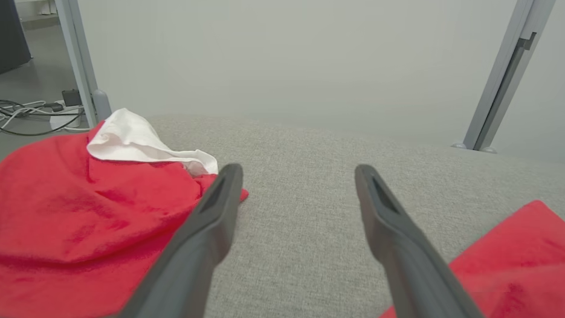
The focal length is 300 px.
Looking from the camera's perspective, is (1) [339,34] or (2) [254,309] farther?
(1) [339,34]

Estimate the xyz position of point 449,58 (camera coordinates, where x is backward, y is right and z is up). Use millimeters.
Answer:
(-579, 346, 207)

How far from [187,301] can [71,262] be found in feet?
0.565

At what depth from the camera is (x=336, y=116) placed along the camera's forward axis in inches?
27.85

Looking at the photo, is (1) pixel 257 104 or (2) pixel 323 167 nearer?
(2) pixel 323 167

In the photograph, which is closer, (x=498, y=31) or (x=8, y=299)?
(x=8, y=299)

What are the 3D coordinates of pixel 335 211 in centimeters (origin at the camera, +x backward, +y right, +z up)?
(-26.4, 4.8, -4.7)

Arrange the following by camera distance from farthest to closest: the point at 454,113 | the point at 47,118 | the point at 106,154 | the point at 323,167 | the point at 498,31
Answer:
1. the point at 47,118
2. the point at 454,113
3. the point at 498,31
4. the point at 323,167
5. the point at 106,154

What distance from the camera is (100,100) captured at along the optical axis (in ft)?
2.853

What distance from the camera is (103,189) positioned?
22.4cm

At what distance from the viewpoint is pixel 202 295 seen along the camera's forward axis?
0.070 meters

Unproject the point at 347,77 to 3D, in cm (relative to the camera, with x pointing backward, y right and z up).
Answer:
(-65.3, 14.6, 18.4)

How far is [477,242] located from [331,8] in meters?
0.527

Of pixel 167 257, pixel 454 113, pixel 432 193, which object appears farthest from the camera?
pixel 454 113

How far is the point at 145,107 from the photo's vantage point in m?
0.839

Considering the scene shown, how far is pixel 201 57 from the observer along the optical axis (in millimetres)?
723

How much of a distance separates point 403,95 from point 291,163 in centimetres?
42.7

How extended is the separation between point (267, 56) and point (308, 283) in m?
0.575

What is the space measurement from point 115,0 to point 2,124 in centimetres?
86.9

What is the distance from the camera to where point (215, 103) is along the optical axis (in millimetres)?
778

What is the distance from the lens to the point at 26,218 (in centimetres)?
20.6

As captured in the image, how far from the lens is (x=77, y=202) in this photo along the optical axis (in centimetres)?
21.4

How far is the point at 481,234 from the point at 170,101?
77.0 cm
